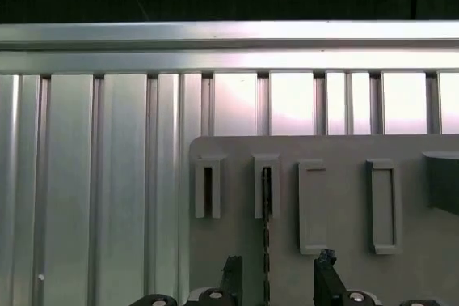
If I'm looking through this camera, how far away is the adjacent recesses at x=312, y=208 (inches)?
Looks like 8.2 in.

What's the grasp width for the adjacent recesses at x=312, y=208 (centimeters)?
1.8 cm, roughly.

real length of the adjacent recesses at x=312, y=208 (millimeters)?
Somewhere around 60 mm.

